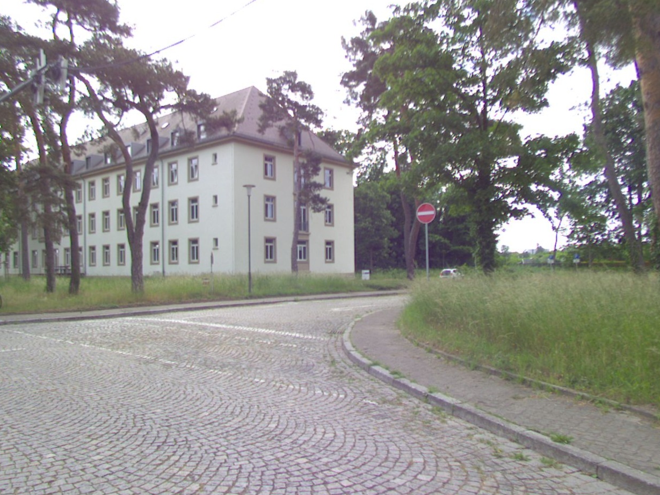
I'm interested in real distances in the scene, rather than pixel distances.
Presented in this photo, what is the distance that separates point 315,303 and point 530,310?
16.4m

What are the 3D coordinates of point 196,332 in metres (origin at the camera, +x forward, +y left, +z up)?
(12.97, 3.31, -2.04)

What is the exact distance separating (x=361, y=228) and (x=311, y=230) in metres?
29.8

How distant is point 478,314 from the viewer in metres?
9.02

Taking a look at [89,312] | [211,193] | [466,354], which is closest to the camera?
[466,354]

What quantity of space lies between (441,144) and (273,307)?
859 cm

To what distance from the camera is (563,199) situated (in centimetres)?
2120

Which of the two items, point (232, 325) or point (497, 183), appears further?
point (497, 183)

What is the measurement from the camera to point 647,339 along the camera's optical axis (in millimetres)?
6828

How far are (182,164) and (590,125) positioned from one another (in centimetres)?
4235

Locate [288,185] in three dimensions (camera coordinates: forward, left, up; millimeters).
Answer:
(48008, 3837, 5419)

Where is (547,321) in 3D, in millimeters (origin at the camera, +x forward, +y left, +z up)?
(7816, -3067, -1022)

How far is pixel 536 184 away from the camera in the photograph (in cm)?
1791

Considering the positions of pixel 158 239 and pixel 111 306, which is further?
pixel 158 239

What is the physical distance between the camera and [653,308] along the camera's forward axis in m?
7.58

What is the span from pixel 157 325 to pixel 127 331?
1529 mm

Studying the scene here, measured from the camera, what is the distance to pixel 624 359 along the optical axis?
6619mm

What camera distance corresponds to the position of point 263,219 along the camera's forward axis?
45.5 m

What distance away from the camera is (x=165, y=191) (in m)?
48.5

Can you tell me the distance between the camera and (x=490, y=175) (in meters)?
20.5

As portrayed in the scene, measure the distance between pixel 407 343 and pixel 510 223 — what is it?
11.8 m

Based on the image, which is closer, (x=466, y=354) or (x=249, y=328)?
(x=466, y=354)

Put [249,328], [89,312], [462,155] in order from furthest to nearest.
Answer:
1. [89,312]
2. [462,155]
3. [249,328]
